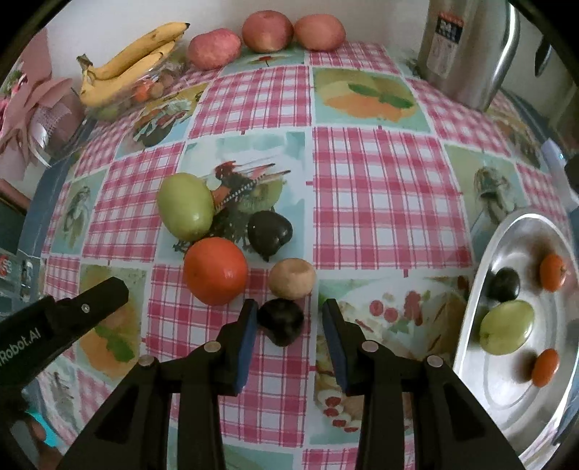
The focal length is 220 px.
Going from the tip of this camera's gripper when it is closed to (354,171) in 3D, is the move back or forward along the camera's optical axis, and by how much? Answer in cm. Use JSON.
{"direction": "forward", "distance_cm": 2.2}

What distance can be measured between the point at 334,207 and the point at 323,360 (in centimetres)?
9.8

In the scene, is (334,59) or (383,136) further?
(334,59)

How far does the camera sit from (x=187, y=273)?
0.369 ft

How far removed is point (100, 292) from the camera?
87mm

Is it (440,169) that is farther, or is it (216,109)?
(216,109)

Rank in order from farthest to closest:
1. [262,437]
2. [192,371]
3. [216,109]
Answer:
[216,109] → [262,437] → [192,371]

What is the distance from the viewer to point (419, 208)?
138 mm

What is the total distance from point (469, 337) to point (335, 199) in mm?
126

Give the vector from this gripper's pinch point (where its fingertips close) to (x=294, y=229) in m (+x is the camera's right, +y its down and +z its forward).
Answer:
(0.003, -0.049, 0.015)

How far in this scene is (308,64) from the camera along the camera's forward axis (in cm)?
20.4

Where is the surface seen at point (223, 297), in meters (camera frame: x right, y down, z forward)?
(-0.035, 0.026, 0.113)

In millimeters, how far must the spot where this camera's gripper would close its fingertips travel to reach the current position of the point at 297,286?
22

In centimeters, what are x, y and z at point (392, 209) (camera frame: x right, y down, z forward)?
(7.2, -2.7, 14.0)

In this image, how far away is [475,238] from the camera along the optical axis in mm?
126

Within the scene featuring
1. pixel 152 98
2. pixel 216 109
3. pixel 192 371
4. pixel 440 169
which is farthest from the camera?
pixel 152 98

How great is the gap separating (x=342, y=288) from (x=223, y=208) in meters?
0.10

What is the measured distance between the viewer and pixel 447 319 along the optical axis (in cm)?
11.5

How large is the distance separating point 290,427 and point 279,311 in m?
0.08

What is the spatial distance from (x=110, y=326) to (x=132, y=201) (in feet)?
0.39

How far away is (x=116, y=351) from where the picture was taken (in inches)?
5.17

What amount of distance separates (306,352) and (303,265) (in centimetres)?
5.3

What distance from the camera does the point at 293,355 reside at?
0.12 metres

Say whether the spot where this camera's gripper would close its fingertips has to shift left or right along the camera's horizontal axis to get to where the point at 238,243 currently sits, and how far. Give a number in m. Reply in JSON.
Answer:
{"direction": "left", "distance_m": 0.035}

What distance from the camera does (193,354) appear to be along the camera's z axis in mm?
72

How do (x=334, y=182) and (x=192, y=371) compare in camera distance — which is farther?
(x=334, y=182)

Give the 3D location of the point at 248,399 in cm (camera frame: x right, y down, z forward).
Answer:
(-2.5, 9.5, 11.5)
